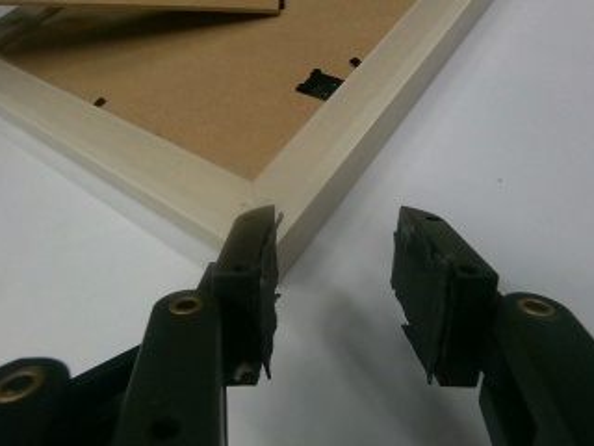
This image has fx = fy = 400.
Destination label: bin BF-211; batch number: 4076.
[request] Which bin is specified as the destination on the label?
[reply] The destination specified on the label is bin BF-211.
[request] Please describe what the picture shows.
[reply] Two black gripper jaws are positioned near the corner of a pale wooden frame with a brown backing board, which rests on a white surface.
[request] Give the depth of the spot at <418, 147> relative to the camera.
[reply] 16.2 cm
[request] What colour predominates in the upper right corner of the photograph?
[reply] The upper right corner is predominantly white, with a slightly greyish tone.
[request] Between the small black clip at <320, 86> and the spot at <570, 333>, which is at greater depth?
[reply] the small black clip at <320, 86>
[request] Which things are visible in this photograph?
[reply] Black gripper jaws, pale wooden frame, brown backing board, small black fittings, white surface.
